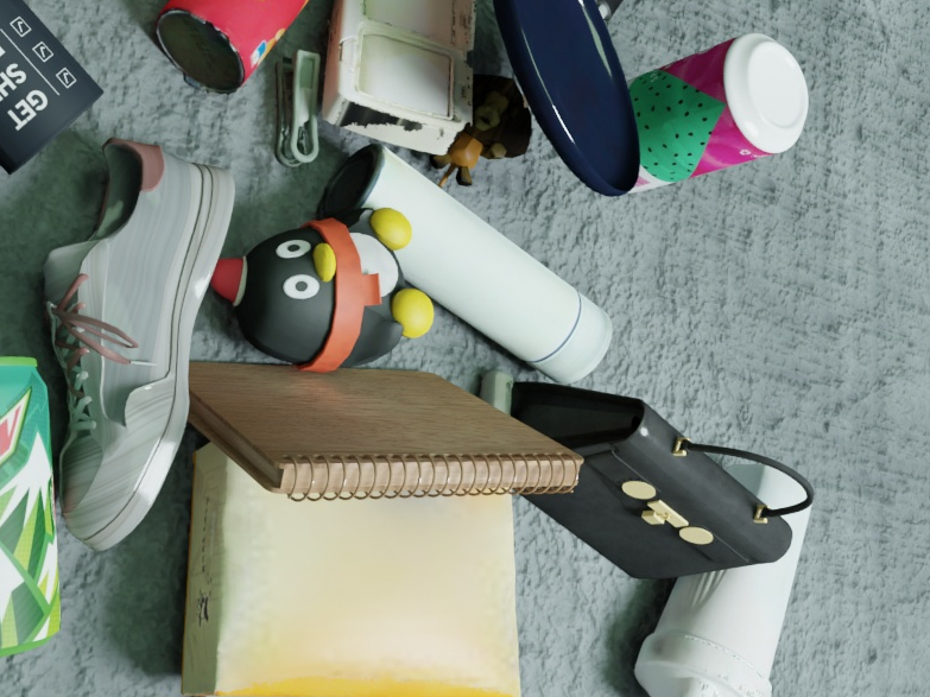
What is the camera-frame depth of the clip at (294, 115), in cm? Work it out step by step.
Edge pixels: (298, 50), (298, 167)
True span across the view ≈ 7.8 cm
Span in the image = 167 − 50 = 117 px
Focal length ≈ 1090 px
Distance = focal length × true span / span in the image = 1090 × 7.8 / 117 = 72.7 cm
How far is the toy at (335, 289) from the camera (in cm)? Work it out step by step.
Edge pixels: (210, 288), (412, 230)
True span across the view ≈ 13.0 cm
Span in the image = √((412 − 210)² + (288 − 230)²) = 210 px
Distance = focal length × true span / span in the image = 1090 × 13.0 / 210 = 67.5 cm
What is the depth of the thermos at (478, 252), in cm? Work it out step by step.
Edge pixels: (337, 169), (598, 366)
True span across the view ≈ 23.0 cm
Span in the image = √((598 − 337)² + (366 − 169)²) = 327 px
Distance = focal length × true span / span in the image = 1090 × 23.0 / 327 = 76.7 cm
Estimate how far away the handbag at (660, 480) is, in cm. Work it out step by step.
Edge pixels: (507, 409), (792, 537)
True span across the view ≈ 21.6 cm
Span in the image = √((792 − 507)² + (537 − 409)²) = 312 px
Distance = focal length × true span / span in the image = 1090 × 21.6 / 312 = 75.5 cm
